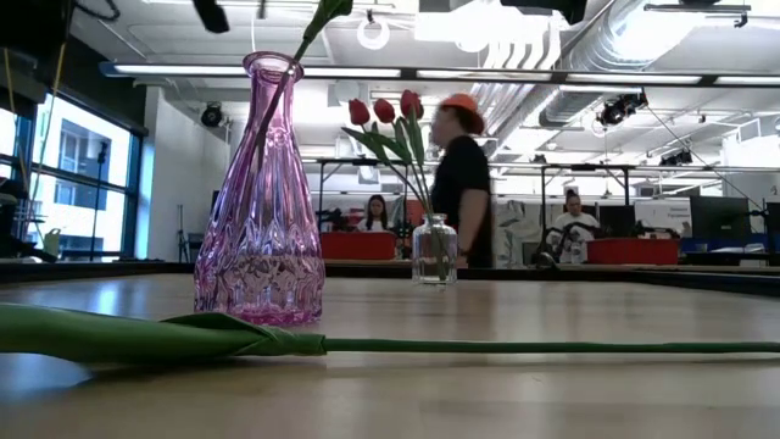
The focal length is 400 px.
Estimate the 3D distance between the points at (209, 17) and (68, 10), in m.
0.111
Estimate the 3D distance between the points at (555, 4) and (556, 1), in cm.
0.4
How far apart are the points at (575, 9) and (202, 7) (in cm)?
41.2
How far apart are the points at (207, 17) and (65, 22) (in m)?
0.113
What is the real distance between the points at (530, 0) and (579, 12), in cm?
6.6
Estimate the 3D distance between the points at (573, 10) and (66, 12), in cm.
51.9
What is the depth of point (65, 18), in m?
0.339
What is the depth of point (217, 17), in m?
0.374
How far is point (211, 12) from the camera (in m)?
0.368
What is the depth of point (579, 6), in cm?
47.2
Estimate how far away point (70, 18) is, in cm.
35.0
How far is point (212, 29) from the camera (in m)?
0.383
